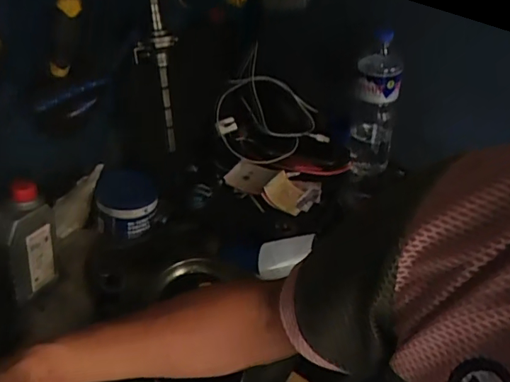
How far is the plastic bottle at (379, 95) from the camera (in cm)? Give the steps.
Edge pixels: (386, 31), (366, 175)
Physical size: about 29.7 cm
Size in the image = sqrt((386 - 366)^2 + (175 - 31)^2) = 145 px
Focal length: about 510 px
Depth = focal length * physical size / size in the image = 510 * 29.7 / 145 = 104.5 cm
